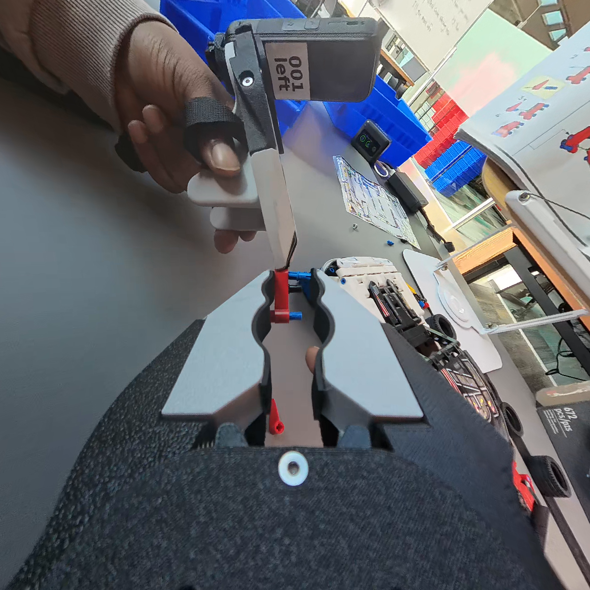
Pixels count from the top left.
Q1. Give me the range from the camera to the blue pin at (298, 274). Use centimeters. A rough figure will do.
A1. Approx. 14 cm

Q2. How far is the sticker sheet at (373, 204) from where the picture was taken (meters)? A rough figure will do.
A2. Approx. 0.48 m

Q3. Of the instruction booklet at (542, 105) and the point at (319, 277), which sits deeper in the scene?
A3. The instruction booklet at (542, 105)

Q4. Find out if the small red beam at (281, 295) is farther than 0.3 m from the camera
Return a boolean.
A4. False

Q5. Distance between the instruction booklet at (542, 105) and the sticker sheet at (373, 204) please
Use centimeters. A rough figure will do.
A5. Approx. 24 cm

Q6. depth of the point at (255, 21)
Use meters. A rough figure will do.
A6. Approx. 0.18 m

